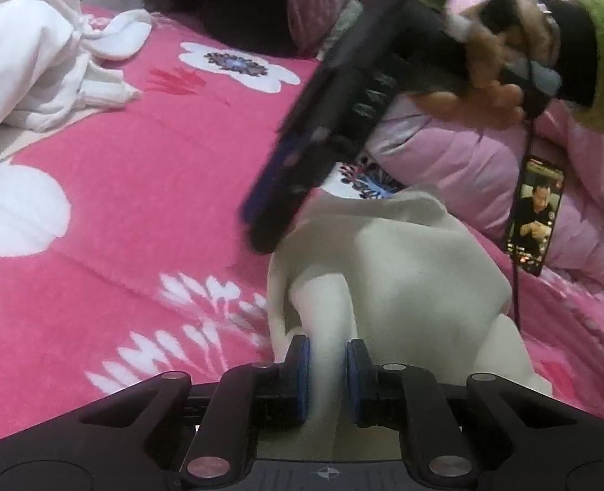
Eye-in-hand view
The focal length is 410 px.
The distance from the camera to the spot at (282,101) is 60.6 centimetres.
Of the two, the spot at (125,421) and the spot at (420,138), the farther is the spot at (420,138).
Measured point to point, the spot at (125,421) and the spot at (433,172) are 46.5 centimetres apart.
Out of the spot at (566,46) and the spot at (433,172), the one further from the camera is the spot at (433,172).
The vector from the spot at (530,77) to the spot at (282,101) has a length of 43.6 centimetres.
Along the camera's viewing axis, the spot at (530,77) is 22.4 centimetres out.
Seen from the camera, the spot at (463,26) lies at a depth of 19.8 centimetres.
